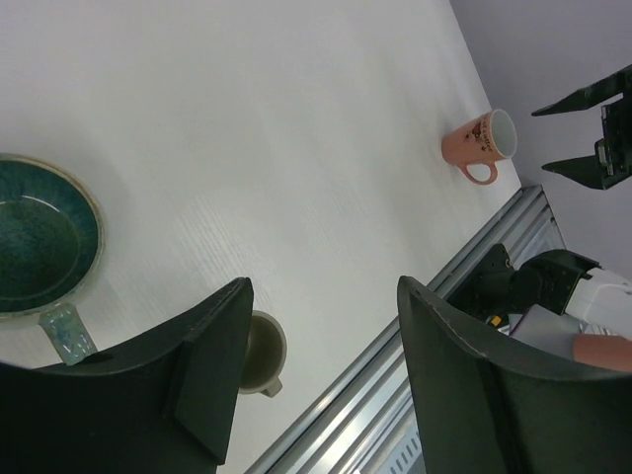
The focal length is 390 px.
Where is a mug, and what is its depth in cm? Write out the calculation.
Pixel: (486, 140)
Edge pixels: (467, 122), (497, 172)
Size in the image = sqrt((497 - 467)**2 + (172 - 122)**2) = 58 px
True size ~ 8.2 cm
Distance = focal length * true size / size in the image = 390 * 8.2 / 58 = 55.1 cm
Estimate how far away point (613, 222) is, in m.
0.713
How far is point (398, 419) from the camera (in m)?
0.470
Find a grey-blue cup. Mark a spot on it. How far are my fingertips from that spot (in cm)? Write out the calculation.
Where the fingertips would meet: at (323, 287), depth ~ 14.9 cm
Grey-blue cup: at (51, 222), depth ~ 28.0 cm
Ahead = object depth - fingertip depth = 28.0 - 14.9 = 13.1 cm
Right of the fingertips ~ -19.8 cm
Down from the fingertips ~ -3.0 cm
Straight-line distance = sqrt(ahead**2 + right**2 + down**2) = sqrt(13.1**2 + (-19.8)**2 + (-3.0)**2) = 23.9 cm
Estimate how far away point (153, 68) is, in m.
0.345
